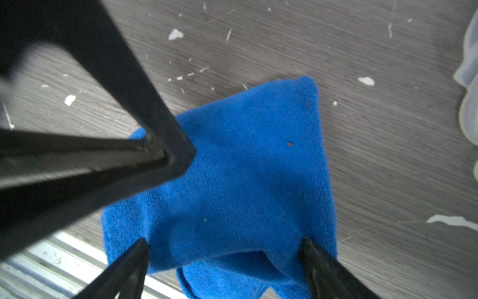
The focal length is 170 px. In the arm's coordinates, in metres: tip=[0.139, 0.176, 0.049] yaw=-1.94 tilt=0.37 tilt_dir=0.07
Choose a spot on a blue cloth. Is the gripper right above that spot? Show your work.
Blue cloth: pixel (223, 223)
Where the gripper would land: (232, 246)
Error right in the image ≈ -0.004 m
Error up in the image ≈ 0.016 m
Image right, in the arm's axes = (cos(yaw), sin(yaw)) = (cos(-1.94), sin(-1.94)) = (-0.361, -0.933)
Image up, in the arm's axes = (-sin(yaw), cos(yaw)) = (0.933, -0.361)
Move = error right × image right + error up × image up = -0.004 × (-0.361, -0.933) + 0.016 × (0.933, -0.361) = (0.016, -0.002) m
Goal = tip + move = (0.139, 0.176) + (0.016, -0.002) = (0.155, 0.174) m
Distance to move = √(0.016² + (-0.002)²) = 0.016 m
Lined up (within 0.02 m)? 0.016 < 0.02, so yes
